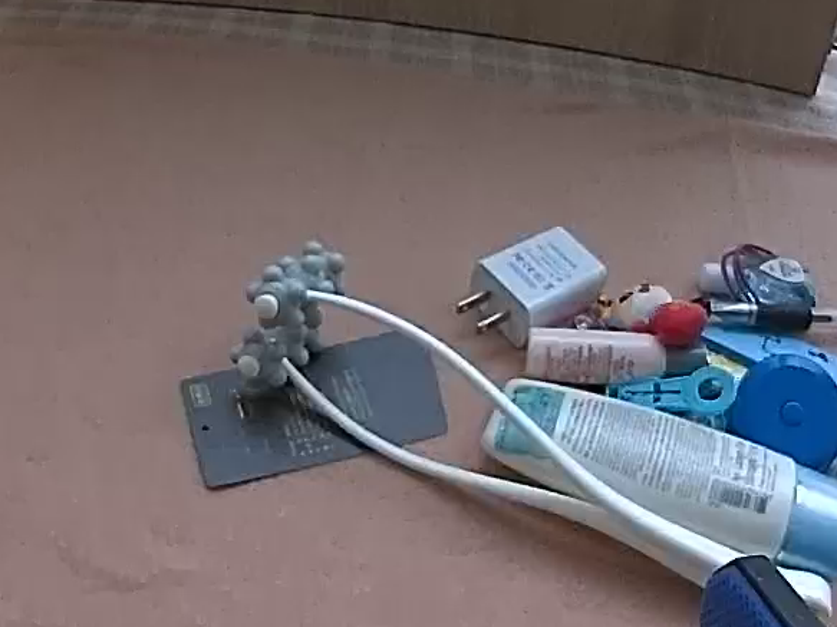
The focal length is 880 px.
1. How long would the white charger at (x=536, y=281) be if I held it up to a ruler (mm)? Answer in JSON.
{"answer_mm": 53}
